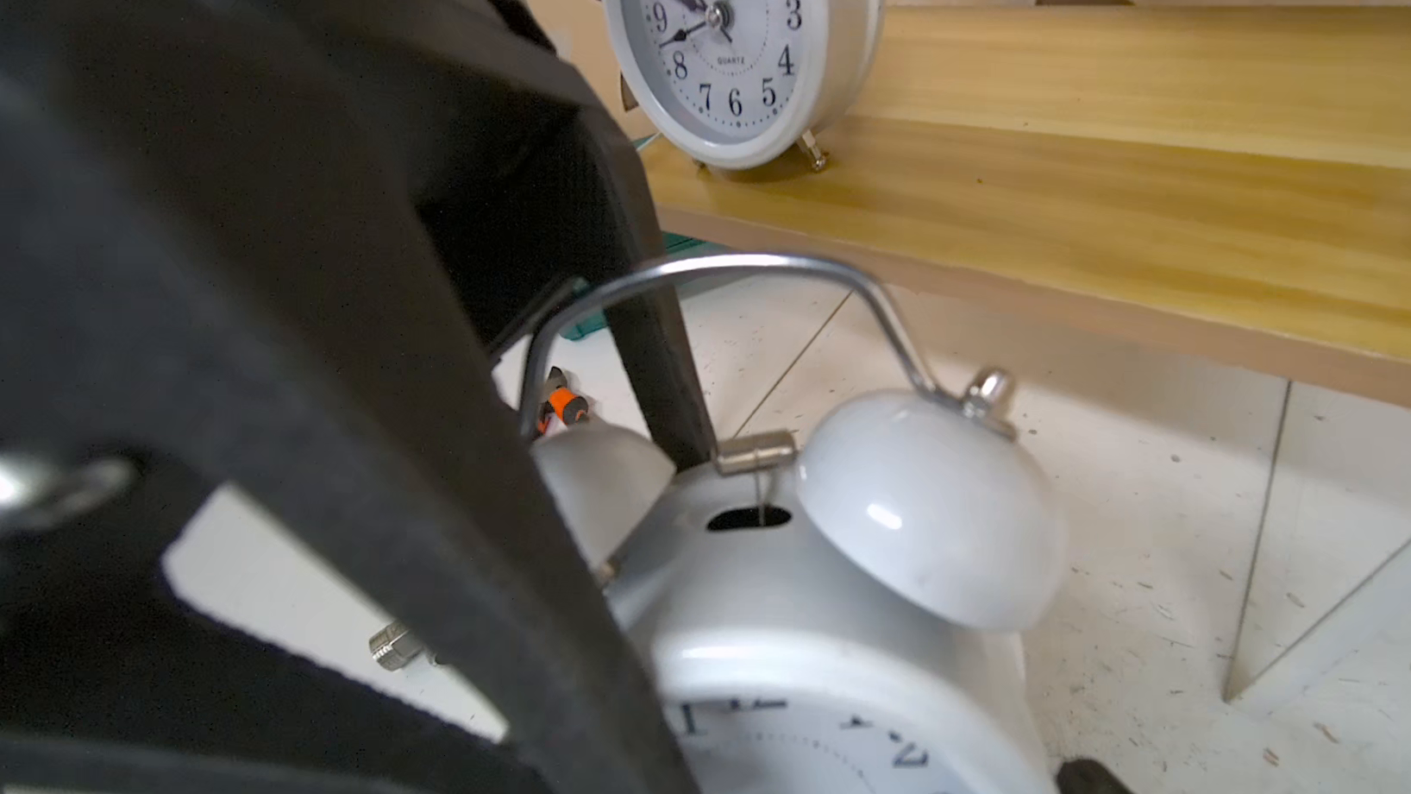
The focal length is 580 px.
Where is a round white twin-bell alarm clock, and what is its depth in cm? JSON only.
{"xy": [745, 47], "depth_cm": 18.5}
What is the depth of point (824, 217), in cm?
19.8
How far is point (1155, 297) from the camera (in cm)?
14.8
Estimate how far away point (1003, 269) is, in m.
0.165
